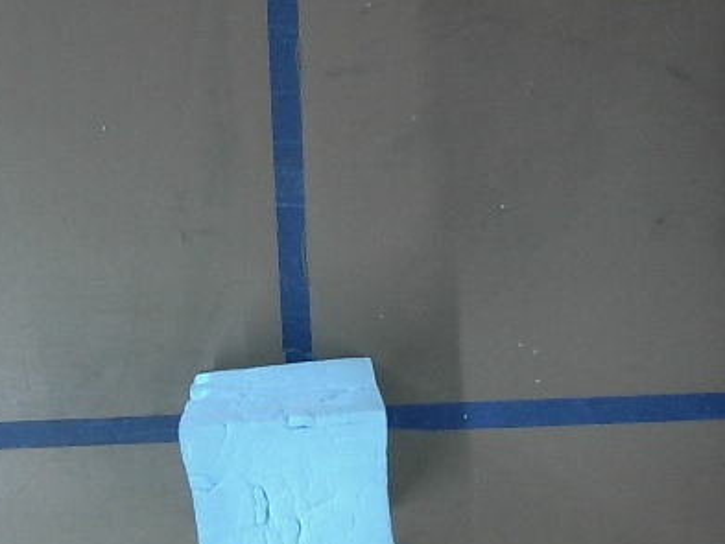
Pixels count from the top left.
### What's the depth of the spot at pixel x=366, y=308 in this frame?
29.4 centimetres

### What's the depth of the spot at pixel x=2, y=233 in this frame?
27.9 centimetres

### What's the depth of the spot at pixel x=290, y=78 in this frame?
27.9 centimetres

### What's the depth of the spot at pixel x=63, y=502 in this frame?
29.6 centimetres

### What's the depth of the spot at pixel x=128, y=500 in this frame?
29.8 centimetres

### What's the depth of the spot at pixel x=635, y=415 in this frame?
30.8 centimetres

